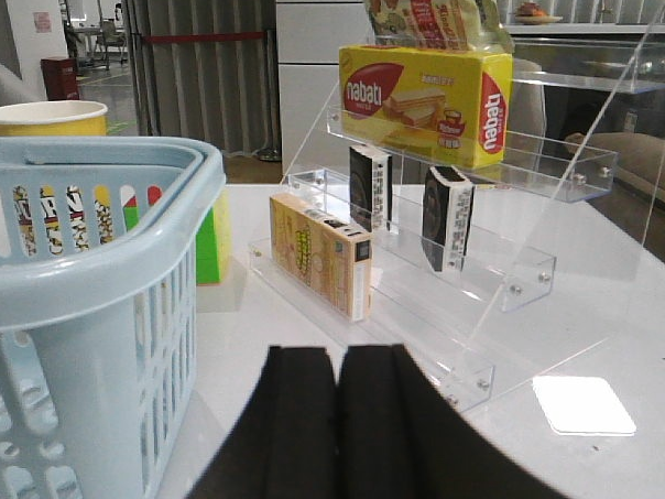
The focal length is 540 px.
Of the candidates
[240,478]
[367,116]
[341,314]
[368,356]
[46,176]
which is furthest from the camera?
[367,116]

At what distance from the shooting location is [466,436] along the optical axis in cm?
8.3

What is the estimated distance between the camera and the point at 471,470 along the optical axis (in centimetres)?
7.5

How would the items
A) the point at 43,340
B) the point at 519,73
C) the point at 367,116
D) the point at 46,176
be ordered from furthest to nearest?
the point at 367,116 → the point at 519,73 → the point at 46,176 → the point at 43,340

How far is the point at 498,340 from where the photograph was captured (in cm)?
48.3

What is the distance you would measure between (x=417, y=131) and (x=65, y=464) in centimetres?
38.0

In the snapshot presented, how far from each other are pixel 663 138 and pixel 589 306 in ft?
0.642

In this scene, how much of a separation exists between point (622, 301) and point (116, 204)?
480mm

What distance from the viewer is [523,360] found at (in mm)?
456

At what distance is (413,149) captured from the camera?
51.0 centimetres

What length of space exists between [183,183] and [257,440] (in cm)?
22.5

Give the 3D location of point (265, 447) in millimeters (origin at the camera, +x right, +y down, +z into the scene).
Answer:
(-10, 30, 83)

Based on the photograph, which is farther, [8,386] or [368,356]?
[8,386]

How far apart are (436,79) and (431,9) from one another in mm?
81

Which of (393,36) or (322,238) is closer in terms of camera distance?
(322,238)

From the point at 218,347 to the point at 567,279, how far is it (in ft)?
1.193

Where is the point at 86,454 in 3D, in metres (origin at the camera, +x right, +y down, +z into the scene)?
(-0.109, 0.091, 0.243)

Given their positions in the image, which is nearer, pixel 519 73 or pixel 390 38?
pixel 519 73

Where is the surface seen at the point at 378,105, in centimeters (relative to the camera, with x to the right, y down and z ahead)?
(4.5, -14.3, 53.5)

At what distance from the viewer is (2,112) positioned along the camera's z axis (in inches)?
21.75

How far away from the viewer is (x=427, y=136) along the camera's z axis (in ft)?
1.601

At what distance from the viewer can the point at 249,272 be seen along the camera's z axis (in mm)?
605

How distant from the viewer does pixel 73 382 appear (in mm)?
217
